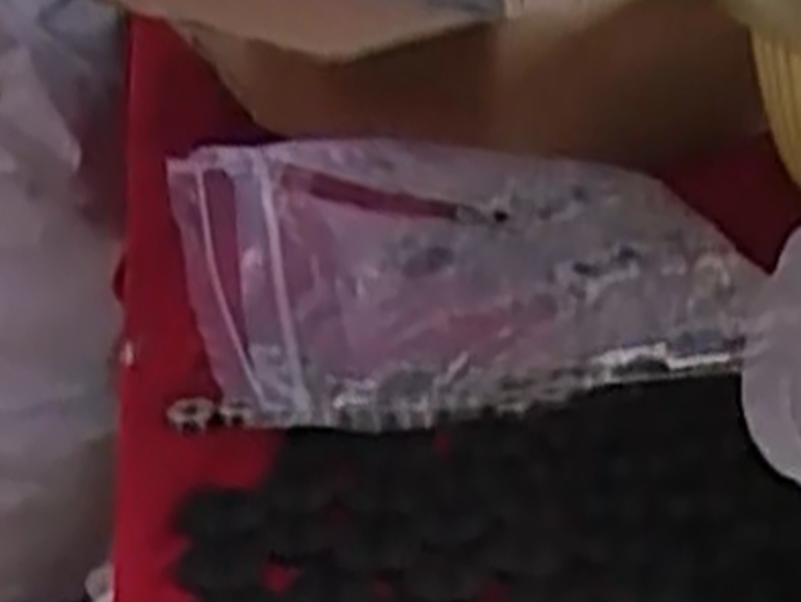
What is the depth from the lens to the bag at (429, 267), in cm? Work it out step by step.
Edge pixels: (187, 282), (764, 282)
Physical size across the view ≈ 28.3 cm
Apparent size = 764 − 187 = 577 px
Focal length ≈ 1560 px
Depth = focal length × physical size ÷ apparent size = 1560 × 28.3 ÷ 577 = 76.5 cm
